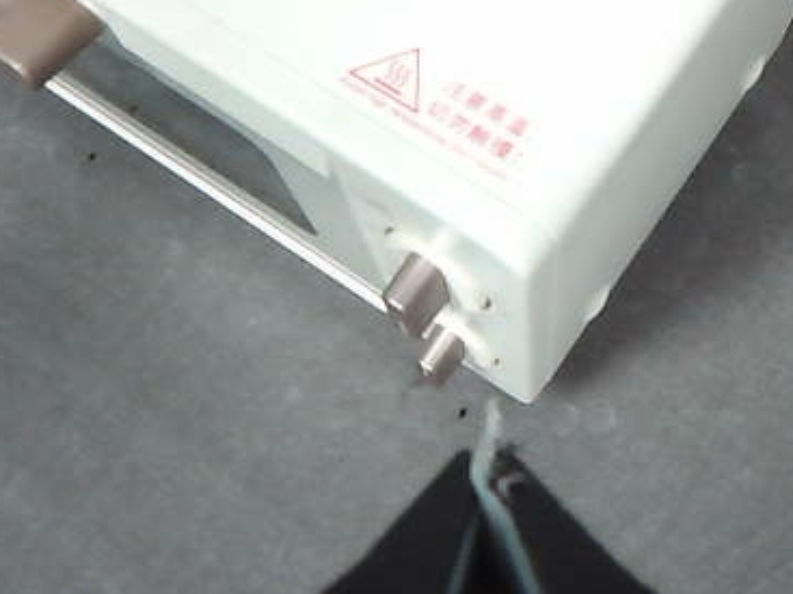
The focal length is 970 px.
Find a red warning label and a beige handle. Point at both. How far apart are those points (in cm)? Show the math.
Red warning label: pixel (392, 74), depth ~ 24.3 cm
Beige handle: pixel (31, 24), depth ~ 26.5 cm
Difference in the image plane ~ 10.1 cm
Depth difference = 26.5 - 24.3 = 2.2 cm
Straight-line distance = sqrt(difference in the image plane**2 + depth difference**2) = sqrt(10.1**2 + 2.2**2) = 10.3 cm
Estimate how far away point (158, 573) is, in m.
0.406
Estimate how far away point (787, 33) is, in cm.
47.1
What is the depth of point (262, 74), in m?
0.244
